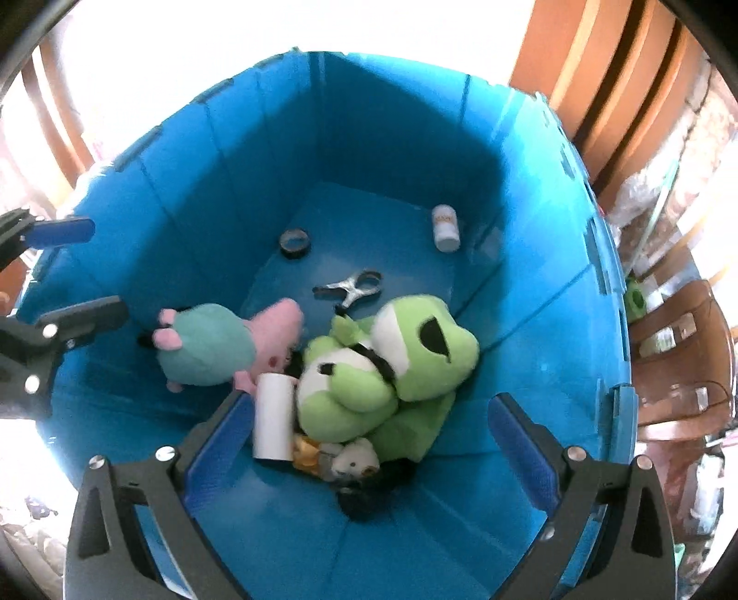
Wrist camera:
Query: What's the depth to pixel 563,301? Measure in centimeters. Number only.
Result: 15.9
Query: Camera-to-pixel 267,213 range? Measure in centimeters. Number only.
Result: 41.7
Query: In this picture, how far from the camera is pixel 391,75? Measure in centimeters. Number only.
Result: 32.7
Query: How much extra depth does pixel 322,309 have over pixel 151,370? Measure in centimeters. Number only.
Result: 17.6
